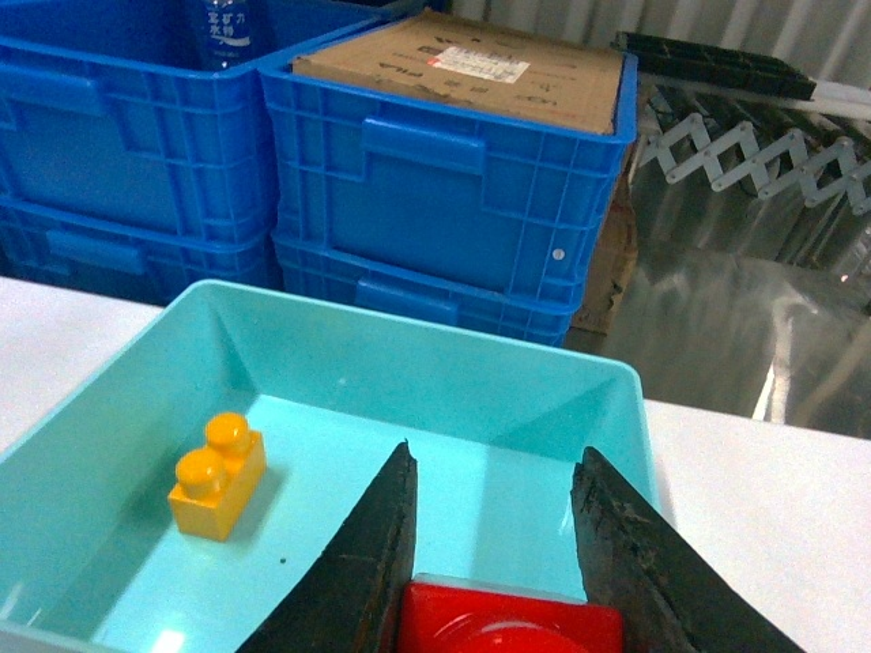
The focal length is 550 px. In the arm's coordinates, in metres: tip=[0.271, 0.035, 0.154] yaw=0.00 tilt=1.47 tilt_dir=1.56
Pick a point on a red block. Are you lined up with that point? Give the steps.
Red block: at (511, 629)
Spot straight below the gripper: below the picture
Offset right in the picture: about 0.000 m
Offset up in the picture: about -0.033 m (as if seen from straight overhead; perspective puts the point's pixel above the landing spot)
Picture right, in the arm's axes = (cos(yaw), sin(yaw)) = (cos(0.00), sin(0.00)) = (1.000, 0.000)
Picture up, in the arm's axes = (-sin(yaw), cos(yaw)) = (0.000, 1.000)
Move = offset right * picture right + offset up * picture up = 0.000 * (1.000, 0.000) + (-0.033) * (0.000, 1.000) = (0.000, -0.033) m
Target = tip + move = (0.271, 0.035) + (0.000, -0.033) = (0.271, 0.002) m
Length of the move = sqrt(0.000^2 + (-0.033)^2) = 0.033 m
Lined up (within 0.02 m)? 0.033 >= 0.02, so no
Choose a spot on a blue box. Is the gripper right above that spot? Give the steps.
Blue box: at (407, 357)
Spot straight below the gripper: below the picture
Offset right in the picture: about -0.022 m
Offset up in the picture: about 0.240 m
Picture right, in the arm's axes = (cos(yaw), sin(yaw)) = (cos(0.00), sin(0.00)) = (1.000, 0.000)
Picture up, in the arm's axes = (-sin(yaw), cos(yaw)) = (0.000, 1.000)
Move = offset right * picture right + offset up * picture up = -0.022 * (1.000, 0.000) + 0.240 * (0.000, 1.000) = (-0.022, 0.240) m
Target = tip + move = (0.271, 0.035) + (-0.022, 0.240) = (0.249, 0.275) m
Length of the move = sqrt((-0.022)^2 + 0.240^2) = 0.241 m
Lined up (within 0.02 m)? 0.241 >= 0.02, so no
